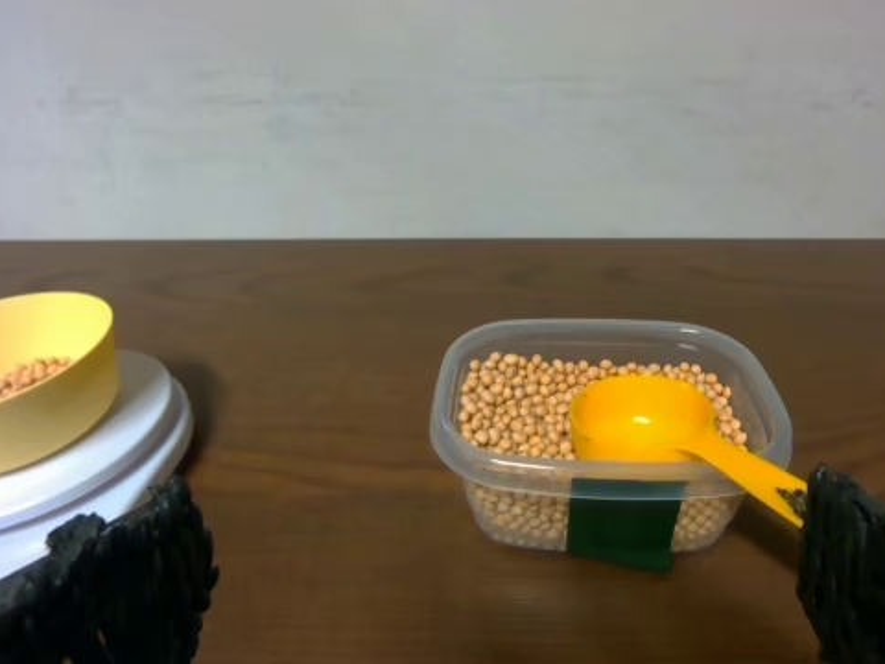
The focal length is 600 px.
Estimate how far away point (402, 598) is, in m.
0.27
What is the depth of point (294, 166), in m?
0.58
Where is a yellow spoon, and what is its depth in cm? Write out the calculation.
Location: (642, 415)
Endpoints: (574, 402), (775, 465)
Size in the image = sqrt((775 - 574)^2 + (465 - 402)^2) = 211 px
Physical size: about 9.2 cm
Distance = focal length * physical size / size in the image = 600 * 9.2 / 211 = 26.2 cm
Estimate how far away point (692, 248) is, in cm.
58.1
